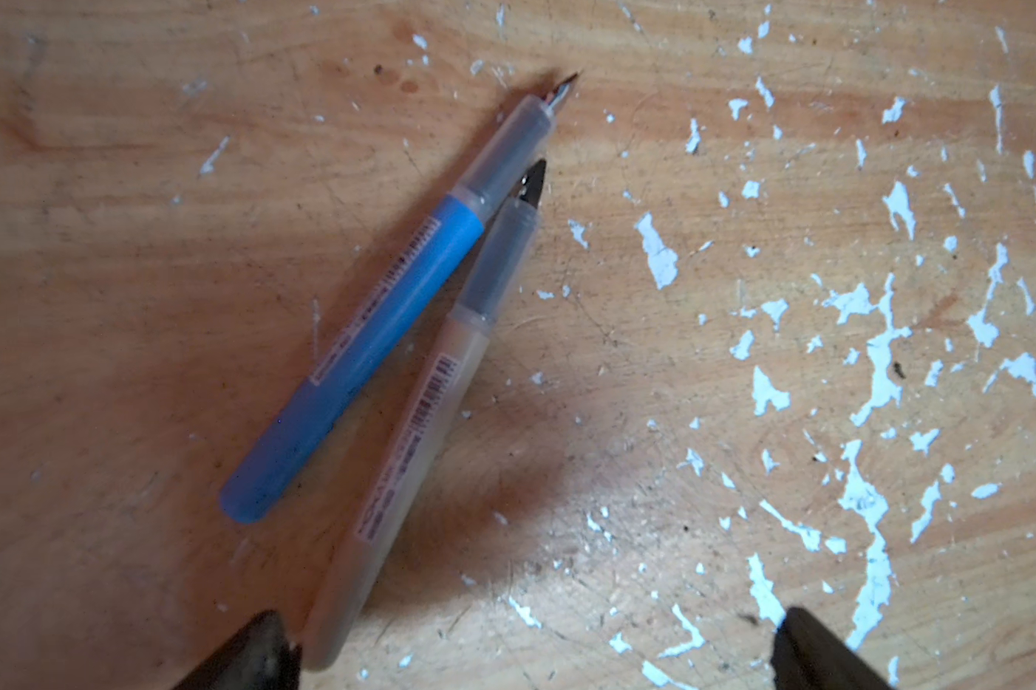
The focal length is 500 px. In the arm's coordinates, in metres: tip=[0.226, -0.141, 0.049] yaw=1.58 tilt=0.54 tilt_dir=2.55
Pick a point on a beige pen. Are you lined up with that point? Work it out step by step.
Beige pen: at (462, 340)
Where the gripper would land: (476, 558)
Offset right in the image: about -0.006 m
Offset up in the image: about 0.053 m
Image right, in the arm's axes = (cos(yaw), sin(yaw)) = (cos(1.58), sin(1.58)) = (-0.009, 1.000)
Image up, in the arm's axes = (-sin(yaw), cos(yaw)) = (-1.000, -0.009)
Move = offset right * image right + offset up * image up = -0.006 * (-0.009, 1.000) + 0.053 * (-1.000, -0.009) = (-0.053, -0.006) m
New position = tip + move = (0.226, -0.141) + (-0.053, -0.006) = (0.173, -0.147) m
Distance to move = sqrt((-0.053)^2 + (-0.006)^2) = 0.053 m
Lined up (within 0.02 m)? 0.053 >= 0.02, so no
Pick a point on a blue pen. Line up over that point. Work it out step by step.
Blue pen: at (452, 229)
Where the gripper would land: (476, 558)
Offset right in the image: about -0.008 m
Offset up in the image: about 0.076 m
Image right, in the arm's axes = (cos(yaw), sin(yaw)) = (cos(1.58), sin(1.58)) = (-0.009, 1.000)
Image up, in the arm's axes = (-sin(yaw), cos(yaw)) = (-1.000, -0.009)
Move = offset right * image right + offset up * image up = -0.008 * (-0.009, 1.000) + 0.076 * (-1.000, -0.009) = (-0.076, -0.009) m
New position = tip + move = (0.226, -0.141) + (-0.076, -0.009) = (0.150, -0.150) m
Distance to move = sqrt((-0.076)^2 + (-0.009)^2) = 0.077 m
Already lined up (within 0.02 m)? 0.077 >= 0.02, so no
